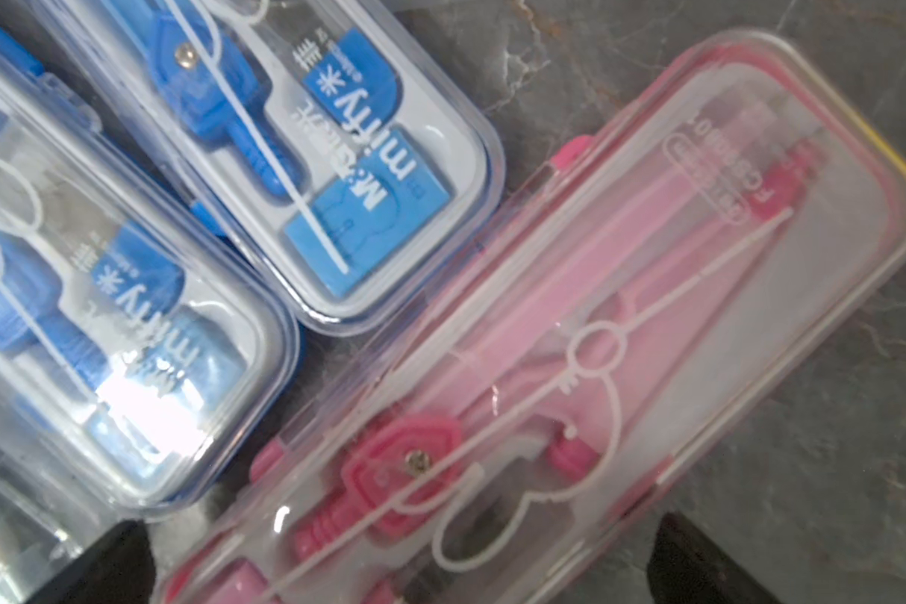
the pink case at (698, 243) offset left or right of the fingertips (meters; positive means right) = 0.053
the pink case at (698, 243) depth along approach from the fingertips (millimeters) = 19
